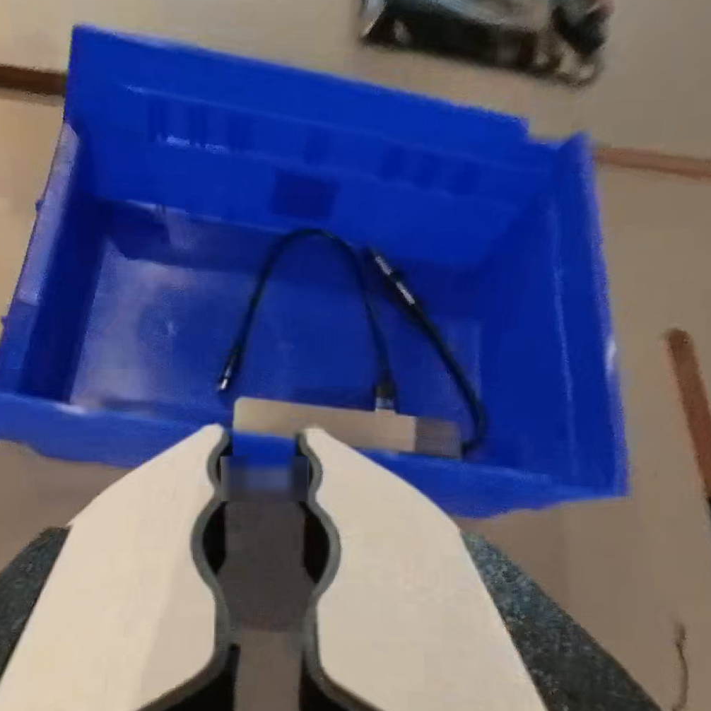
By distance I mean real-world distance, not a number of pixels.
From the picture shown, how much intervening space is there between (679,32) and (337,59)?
0.332m

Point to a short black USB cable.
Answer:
(365,302)

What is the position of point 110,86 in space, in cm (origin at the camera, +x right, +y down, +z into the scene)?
(-13.9, -14.1, 33.1)

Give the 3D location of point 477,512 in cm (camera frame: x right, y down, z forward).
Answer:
(6.6, 9.3, 32.8)

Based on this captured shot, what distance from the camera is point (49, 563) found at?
0.076m

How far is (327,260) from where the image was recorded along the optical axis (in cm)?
41.1

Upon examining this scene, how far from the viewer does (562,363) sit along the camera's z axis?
326mm

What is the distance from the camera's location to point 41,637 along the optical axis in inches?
2.49

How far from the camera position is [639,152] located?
544 mm

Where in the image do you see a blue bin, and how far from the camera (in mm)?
[577,311], 328 mm

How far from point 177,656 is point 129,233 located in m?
0.358

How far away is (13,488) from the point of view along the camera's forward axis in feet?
0.906

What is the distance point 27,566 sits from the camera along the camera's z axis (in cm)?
7.5

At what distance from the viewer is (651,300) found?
0.479 meters
